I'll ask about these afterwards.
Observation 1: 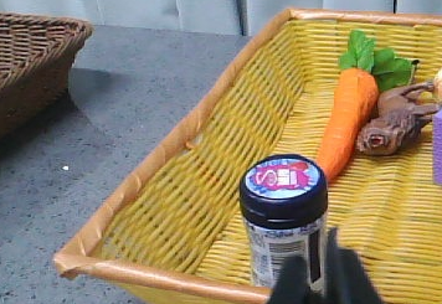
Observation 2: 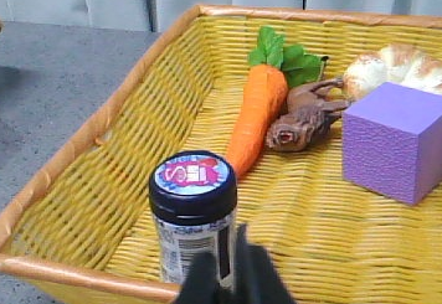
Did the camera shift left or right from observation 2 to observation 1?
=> left
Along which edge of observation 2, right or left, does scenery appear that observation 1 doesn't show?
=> right
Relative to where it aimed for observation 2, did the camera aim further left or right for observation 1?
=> left
